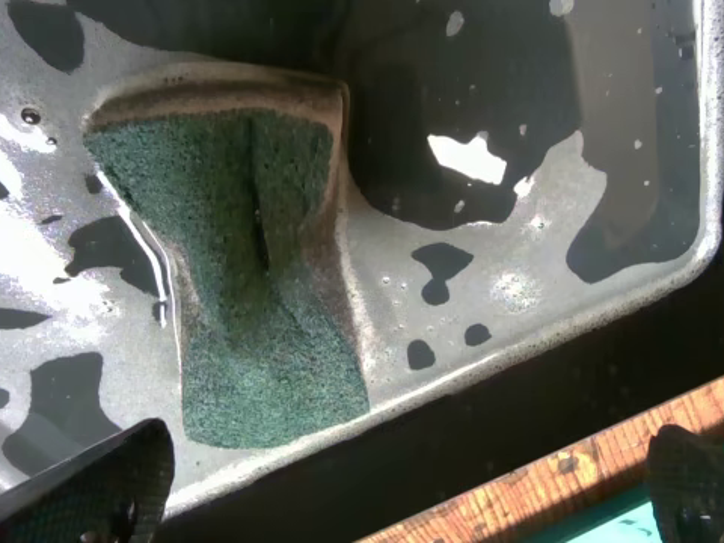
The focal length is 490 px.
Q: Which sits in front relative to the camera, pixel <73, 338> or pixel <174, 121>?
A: Pixel <174, 121>.
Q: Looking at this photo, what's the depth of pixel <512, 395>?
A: 16.8 centimeters.
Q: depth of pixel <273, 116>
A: 9.5 centimeters.
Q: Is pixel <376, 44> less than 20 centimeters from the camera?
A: Yep.
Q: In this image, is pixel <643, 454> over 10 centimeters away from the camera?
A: Yep.
